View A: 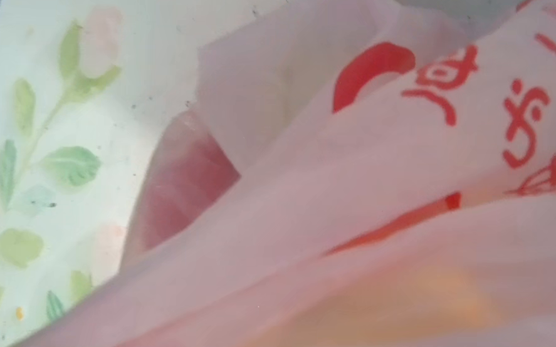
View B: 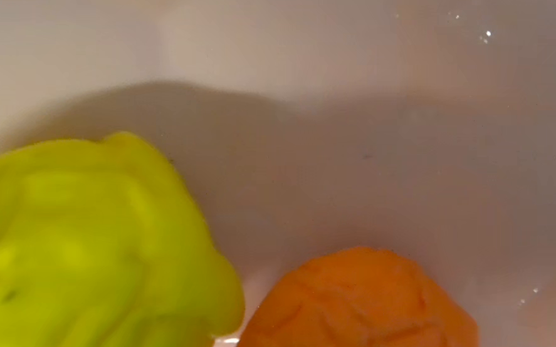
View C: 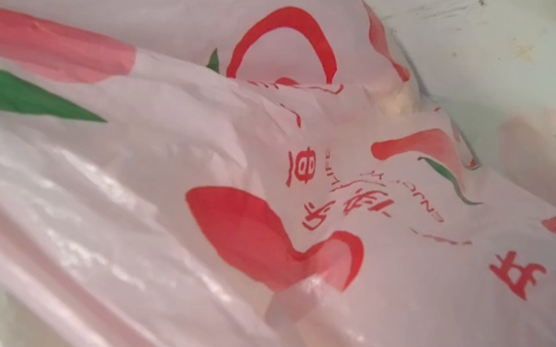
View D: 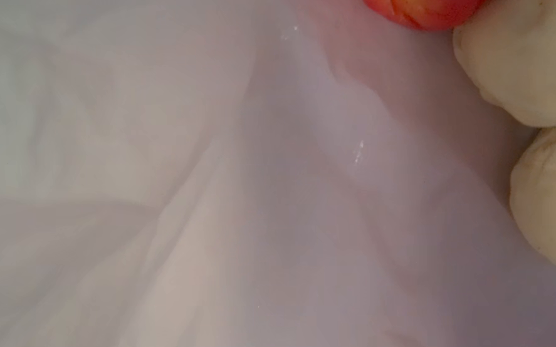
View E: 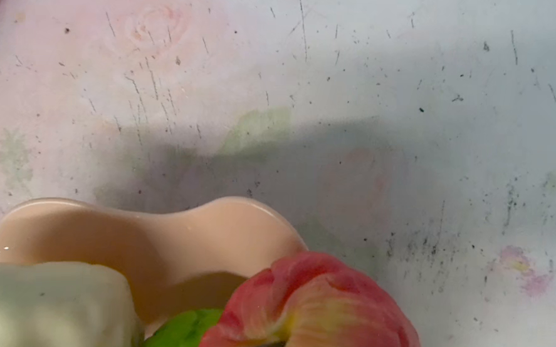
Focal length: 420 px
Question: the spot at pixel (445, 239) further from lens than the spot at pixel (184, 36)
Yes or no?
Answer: no

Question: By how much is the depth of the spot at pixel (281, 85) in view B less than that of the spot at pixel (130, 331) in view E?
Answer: 6.8 cm

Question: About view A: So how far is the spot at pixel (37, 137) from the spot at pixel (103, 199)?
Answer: 7.6 cm

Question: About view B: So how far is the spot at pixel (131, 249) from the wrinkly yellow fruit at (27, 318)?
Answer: 1.8 cm

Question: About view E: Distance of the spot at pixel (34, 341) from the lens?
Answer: 14.0 cm

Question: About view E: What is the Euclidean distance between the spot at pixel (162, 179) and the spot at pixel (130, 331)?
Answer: 9.6 cm

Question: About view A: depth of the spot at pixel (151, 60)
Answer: 27.4 cm

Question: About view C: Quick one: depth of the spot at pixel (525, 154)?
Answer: 34.5 cm

